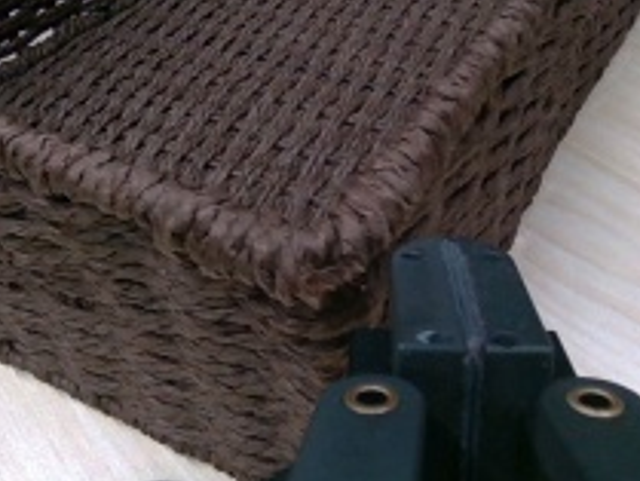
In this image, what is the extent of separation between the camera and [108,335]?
172 millimetres

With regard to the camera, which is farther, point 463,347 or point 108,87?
point 108,87

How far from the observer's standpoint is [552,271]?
24.2 centimetres

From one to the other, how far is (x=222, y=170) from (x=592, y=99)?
7.01 inches

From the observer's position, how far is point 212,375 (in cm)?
15.4

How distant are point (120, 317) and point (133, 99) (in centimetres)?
18.8

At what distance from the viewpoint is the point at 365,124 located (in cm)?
29.4

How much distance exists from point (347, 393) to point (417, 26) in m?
0.309

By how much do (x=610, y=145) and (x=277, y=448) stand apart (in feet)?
0.684

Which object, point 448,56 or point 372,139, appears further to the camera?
point 448,56

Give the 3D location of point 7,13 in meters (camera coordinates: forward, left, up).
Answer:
(0.337, 0.151, 0.110)

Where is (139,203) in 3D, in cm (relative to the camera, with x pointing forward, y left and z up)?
(10.9, 2.8, 0.6)

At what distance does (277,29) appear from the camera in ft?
1.167

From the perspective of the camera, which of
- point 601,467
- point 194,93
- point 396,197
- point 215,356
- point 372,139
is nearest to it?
point 601,467

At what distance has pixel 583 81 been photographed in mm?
266

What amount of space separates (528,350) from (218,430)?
0.393ft

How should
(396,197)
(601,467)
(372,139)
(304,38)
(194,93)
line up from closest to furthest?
(601,467) < (396,197) < (372,139) < (194,93) < (304,38)

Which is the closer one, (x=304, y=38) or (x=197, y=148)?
(x=197, y=148)

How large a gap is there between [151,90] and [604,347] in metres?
0.233

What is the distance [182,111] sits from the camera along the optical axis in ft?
1.022

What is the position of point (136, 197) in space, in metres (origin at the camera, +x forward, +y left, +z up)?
(0.109, 0.029, 0.007)

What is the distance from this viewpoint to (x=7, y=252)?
165 mm

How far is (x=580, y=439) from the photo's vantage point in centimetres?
6.2
